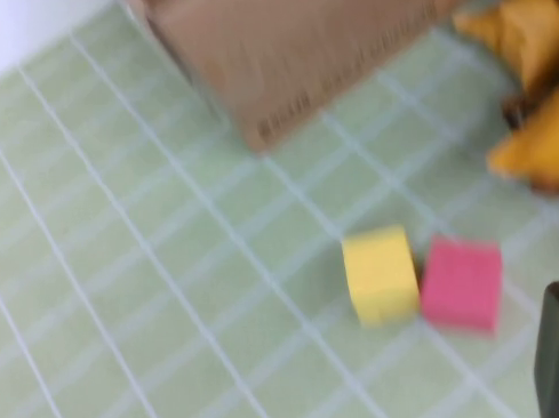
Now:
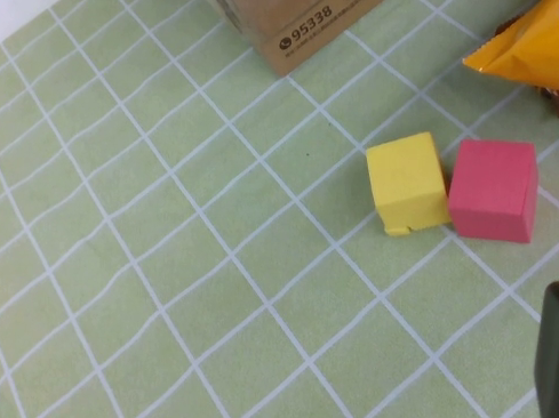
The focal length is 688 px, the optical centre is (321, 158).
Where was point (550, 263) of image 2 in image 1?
[512, 351]
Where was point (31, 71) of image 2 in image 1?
[0, 132]
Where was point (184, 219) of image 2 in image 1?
[160, 296]
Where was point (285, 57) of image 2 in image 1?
[261, 138]
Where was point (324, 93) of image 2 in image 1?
[300, 175]
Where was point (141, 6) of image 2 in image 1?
[113, 67]
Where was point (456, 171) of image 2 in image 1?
[429, 271]
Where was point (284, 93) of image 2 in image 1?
[260, 171]
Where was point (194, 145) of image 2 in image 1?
[170, 220]
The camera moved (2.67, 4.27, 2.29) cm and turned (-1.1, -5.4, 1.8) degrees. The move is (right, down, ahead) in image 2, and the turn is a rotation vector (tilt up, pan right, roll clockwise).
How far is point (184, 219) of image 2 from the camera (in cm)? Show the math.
In image 1: (160, 296)
Lens distortion: small
With the camera's turn undone = (160, 296) rotated by (1.1, 5.4, -1.8) degrees = (232, 284)
Disparity in y = 284 - 219 = 65 px
Pixels from centre = 284 - 158 = 126 px
Depth = (focal length * move down - pixels from centre * move ahead) / disparity = (688 * 4.27 - 126 * 2.29) / 65 = (2937.76 - 288.54) / 65 = 2649.22 / 65 = 40.8 cm
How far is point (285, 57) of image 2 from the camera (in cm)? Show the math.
In image 1: (261, 138)
Lens distortion: small
With the camera's turn undone = (261, 138) rotated by (1.1, 5.4, -1.8) degrees = (325, 126)
Disparity in y = 126 - 57 = 69 px
Pixels from centre = 126 - 158 = -32 px
Depth = (focal length * move down - pixels from centre * move ahead) / disparity = (688 * 4.27 - (-32) * 2.29) / 69 = (2937.76 - (-73.28)) / 69 = 3011.04 / 69 = 43.6 cm
